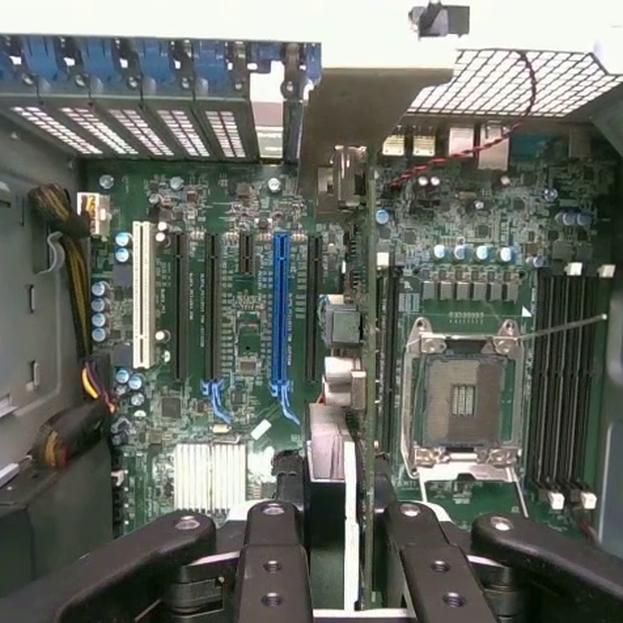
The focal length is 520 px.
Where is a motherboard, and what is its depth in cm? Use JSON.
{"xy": [225, 288], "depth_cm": 31.4}
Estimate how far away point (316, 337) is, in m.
0.314
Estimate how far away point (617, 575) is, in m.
0.086
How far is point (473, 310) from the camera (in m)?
0.320
